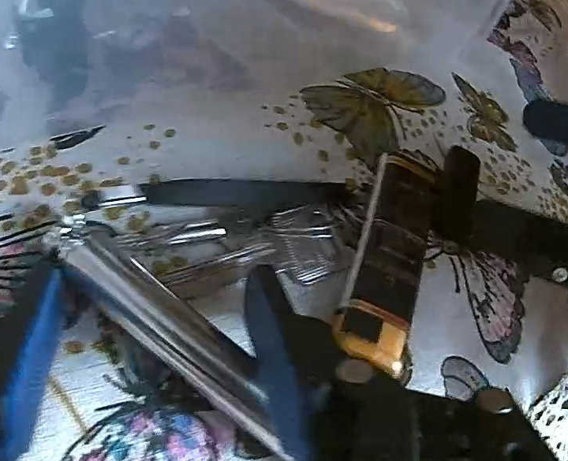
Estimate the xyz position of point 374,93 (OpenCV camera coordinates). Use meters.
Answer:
(0.039, -0.054, 0.191)

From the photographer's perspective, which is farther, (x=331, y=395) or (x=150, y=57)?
(x=150, y=57)

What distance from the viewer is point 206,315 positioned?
0.126 meters

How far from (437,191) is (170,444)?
122 mm

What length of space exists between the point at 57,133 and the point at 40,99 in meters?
0.017

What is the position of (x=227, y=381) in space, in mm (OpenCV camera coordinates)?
(-12, 35, 109)

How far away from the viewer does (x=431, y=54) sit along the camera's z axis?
0.729 ft

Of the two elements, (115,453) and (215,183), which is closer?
(115,453)

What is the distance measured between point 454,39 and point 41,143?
0.648ft

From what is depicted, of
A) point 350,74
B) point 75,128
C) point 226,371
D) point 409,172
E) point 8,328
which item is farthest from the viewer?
point 350,74

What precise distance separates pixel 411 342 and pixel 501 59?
0.629 ft

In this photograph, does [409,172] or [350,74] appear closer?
[409,172]

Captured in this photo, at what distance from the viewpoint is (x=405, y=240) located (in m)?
0.149

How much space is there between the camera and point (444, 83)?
0.216 meters

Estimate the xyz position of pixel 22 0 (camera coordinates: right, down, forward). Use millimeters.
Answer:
(-56, -51, 87)

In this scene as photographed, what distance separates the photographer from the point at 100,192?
0.429 feet

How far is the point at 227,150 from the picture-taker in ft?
0.500

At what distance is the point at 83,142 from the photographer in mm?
137

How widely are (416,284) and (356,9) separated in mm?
95

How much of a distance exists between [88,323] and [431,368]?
10.0cm

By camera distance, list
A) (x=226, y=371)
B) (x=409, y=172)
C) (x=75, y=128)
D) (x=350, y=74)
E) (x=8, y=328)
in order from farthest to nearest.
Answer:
1. (x=350, y=74)
2. (x=409, y=172)
3. (x=75, y=128)
4. (x=226, y=371)
5. (x=8, y=328)

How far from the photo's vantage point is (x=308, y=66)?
0.582 feet

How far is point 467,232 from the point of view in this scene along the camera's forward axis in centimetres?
16.9
